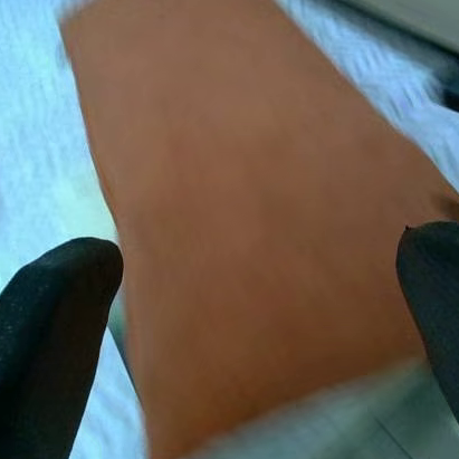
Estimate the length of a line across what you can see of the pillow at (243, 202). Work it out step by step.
Physical span ≈ 20.9 cm
Opposite edges: (118, 230), (429, 161)
Span in the image = √((429 - 118)² + (230 - 161)²) = 319 px
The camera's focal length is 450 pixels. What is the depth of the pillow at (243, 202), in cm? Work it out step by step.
Depth = focal length × physical span / span in the image = 450 × 20.9 / 319 = 29.5 cm
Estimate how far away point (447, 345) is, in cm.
8.1
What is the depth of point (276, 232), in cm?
27.7
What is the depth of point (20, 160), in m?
0.492
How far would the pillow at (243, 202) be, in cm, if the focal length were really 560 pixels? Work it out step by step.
Depth = focal length × physical span / span in the image = 560 × 20.9 / 319 = 36.7 cm
